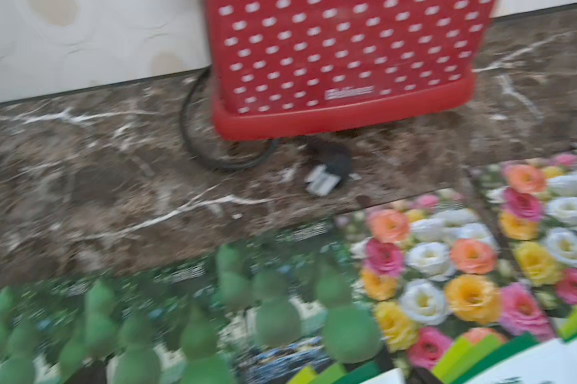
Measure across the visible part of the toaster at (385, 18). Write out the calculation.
True span ≈ 23.8 cm
Endpoints: (205, 18), (489, 18)
Span in pixels = 489 - 205 = 284 px
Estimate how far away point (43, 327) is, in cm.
28.8
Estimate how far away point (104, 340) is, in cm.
27.4
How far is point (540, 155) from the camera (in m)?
0.322
